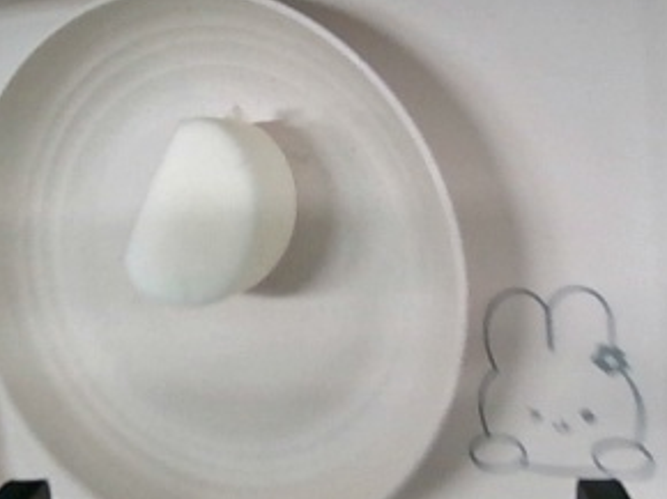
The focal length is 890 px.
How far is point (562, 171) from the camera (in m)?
0.28
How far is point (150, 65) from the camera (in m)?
0.32
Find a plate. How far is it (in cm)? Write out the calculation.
Location: (254, 421)
Edge pixels: (19, 68), (416, 465)
Span in the image = √((416 − 19)² + (465 − 68)²) = 561 px
Physical span ≈ 20.0 cm
Distance = focal length × physical span / span in the image = 890 × 20.0 / 561 = 31.7 cm
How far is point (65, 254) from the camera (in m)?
0.35
